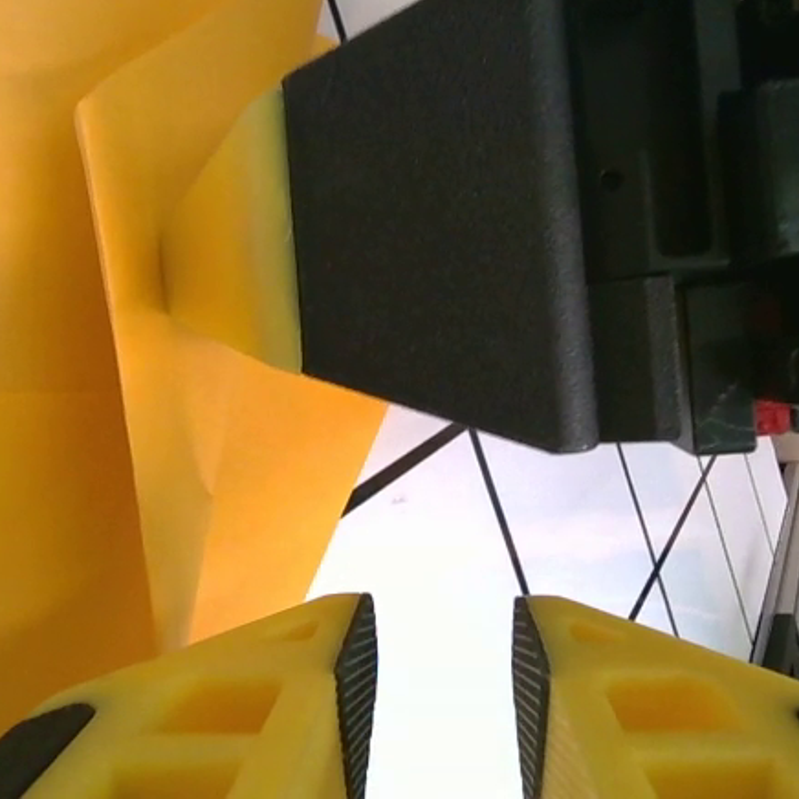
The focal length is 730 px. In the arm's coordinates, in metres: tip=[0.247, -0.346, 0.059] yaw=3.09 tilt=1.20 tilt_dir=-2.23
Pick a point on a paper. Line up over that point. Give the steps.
Paper: pixel (54, 470)
Going straight down, the gripper lands at: (193, 638)
Gap right in the image ≈ -0.029 m
Gap up in the image ≈ 0.023 m
Image right, in the arm's axes = (cos(yaw), sin(yaw)) = (cos(3.09), sin(3.09)) = (-0.999, 0.052)
Image up, in the arm's axes = (-sin(yaw), cos(yaw)) = (-0.052, -0.999)
Move = gap right * image right + gap up * image up = -0.029 * (-0.999, 0.052) + 0.023 * (-0.052, -0.999) = (0.028, -0.024) m
Target = tip + move = (0.247, -0.346) + (0.028, -0.024) = (0.275, -0.370) m
Distance to move = sqrt(0.028^2 + (-0.024)^2) = 0.037 m
Lined up already (within 0.02 m)? 0.037 >= 0.02, so no
